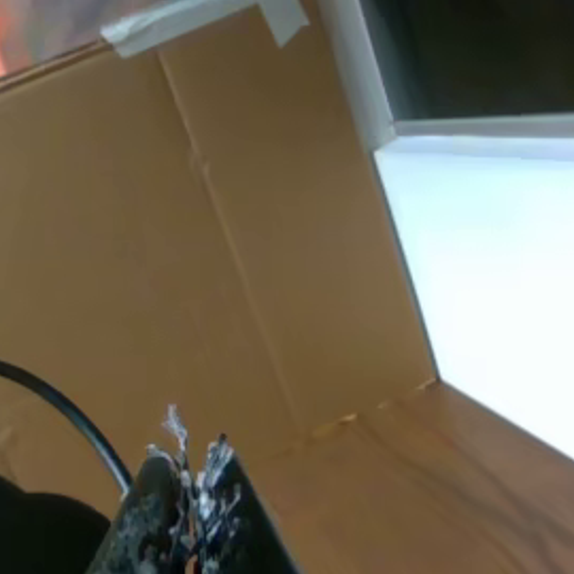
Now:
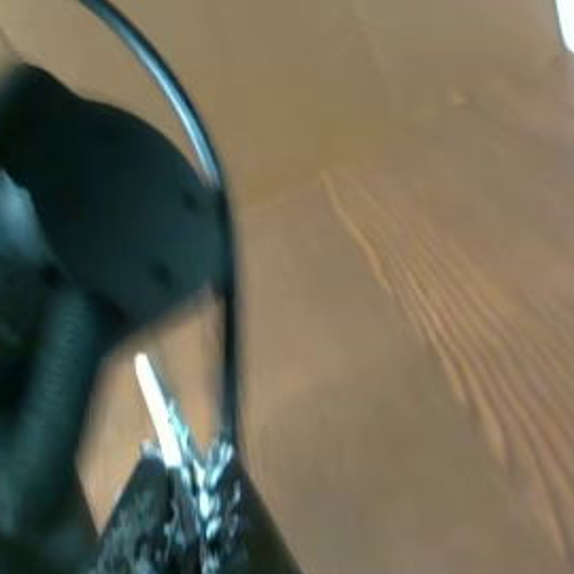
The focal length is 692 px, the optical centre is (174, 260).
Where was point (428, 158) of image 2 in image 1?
[328, 477]
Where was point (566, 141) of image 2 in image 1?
[447, 472]
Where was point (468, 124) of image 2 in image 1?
[362, 446]
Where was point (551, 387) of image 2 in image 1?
out of view
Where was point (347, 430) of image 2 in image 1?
out of view
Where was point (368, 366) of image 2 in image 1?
out of view
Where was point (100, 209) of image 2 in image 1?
moved
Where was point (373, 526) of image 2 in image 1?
out of view
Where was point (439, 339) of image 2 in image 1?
out of view
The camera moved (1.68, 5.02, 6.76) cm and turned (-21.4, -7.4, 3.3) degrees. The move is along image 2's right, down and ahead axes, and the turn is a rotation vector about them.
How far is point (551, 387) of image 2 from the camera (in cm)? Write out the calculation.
Same point in image 1: out of view, so can't triangulate
Estimated depth ≈ 51.0 cm
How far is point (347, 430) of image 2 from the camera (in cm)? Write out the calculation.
Same point in image 1: out of view, so can't triangulate
Estimated depth ≈ 56.7 cm
